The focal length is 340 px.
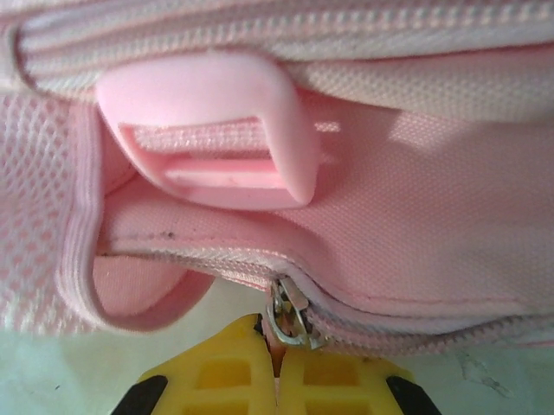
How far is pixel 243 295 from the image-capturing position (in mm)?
125

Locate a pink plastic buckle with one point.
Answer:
(216, 130)

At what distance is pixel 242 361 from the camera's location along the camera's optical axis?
71mm

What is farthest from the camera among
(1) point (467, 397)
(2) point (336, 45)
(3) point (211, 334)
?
(3) point (211, 334)

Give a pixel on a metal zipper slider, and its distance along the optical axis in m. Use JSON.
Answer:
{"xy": [292, 316], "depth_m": 0.073}

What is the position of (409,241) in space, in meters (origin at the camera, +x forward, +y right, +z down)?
(0.067, 0.026, 0.006)

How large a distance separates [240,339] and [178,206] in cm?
3.4

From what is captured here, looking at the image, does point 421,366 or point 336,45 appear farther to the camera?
point 421,366

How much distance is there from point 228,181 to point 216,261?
16 millimetres

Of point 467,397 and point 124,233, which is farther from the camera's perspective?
point 467,397

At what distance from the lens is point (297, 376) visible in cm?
6.5

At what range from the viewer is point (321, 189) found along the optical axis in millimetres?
71

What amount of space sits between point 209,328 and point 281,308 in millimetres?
61

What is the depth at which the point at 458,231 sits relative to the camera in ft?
0.221

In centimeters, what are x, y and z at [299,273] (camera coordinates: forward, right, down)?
(6.6, 0.4, 1.2)

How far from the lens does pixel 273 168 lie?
64 millimetres

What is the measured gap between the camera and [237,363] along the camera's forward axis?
0.232ft

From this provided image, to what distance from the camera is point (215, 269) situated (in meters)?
0.071

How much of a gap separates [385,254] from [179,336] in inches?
3.50
